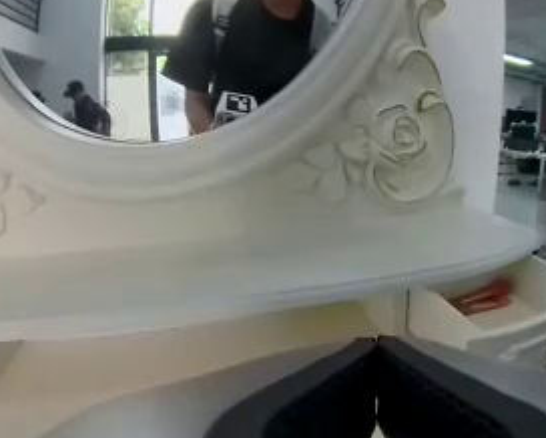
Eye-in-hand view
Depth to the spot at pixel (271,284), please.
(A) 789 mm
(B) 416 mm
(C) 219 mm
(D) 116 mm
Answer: (C) 219 mm
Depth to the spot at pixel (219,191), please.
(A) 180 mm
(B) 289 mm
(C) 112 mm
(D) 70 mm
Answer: (B) 289 mm
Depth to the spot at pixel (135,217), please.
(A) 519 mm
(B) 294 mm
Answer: (B) 294 mm
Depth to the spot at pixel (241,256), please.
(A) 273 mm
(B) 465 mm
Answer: (A) 273 mm
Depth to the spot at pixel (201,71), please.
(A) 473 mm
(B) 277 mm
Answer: (B) 277 mm
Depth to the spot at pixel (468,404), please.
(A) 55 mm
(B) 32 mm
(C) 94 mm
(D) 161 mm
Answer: (A) 55 mm
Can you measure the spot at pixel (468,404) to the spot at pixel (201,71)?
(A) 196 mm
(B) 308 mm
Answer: (B) 308 mm
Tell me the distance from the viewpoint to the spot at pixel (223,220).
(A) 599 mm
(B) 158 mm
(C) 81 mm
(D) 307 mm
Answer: (D) 307 mm
